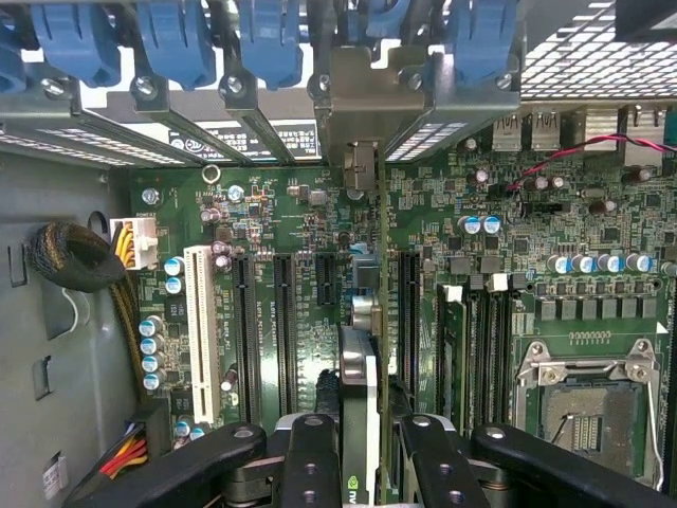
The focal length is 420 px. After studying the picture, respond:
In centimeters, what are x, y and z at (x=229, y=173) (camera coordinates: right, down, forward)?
(-5.3, -4.2, 20.3)

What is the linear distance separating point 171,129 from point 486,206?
0.150 meters

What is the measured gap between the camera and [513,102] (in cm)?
9.6

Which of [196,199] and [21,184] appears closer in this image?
[21,184]

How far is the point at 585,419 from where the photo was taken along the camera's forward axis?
0.218 metres

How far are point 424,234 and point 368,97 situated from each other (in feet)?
0.398

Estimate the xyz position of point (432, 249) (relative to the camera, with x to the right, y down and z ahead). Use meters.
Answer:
(0.047, -0.005, 0.208)

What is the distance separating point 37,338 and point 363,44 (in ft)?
0.490

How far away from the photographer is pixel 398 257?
0.678ft

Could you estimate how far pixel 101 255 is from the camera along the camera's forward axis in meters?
0.166

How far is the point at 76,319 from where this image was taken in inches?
6.50

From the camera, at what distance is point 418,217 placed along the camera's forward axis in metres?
0.207

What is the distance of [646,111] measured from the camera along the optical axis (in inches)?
6.85

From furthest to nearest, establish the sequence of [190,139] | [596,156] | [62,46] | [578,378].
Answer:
[578,378], [596,156], [190,139], [62,46]

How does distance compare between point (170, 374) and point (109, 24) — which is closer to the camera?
point (109, 24)

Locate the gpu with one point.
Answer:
(360, 372)

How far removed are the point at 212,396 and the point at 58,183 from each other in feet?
0.379

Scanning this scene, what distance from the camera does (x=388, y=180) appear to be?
205mm
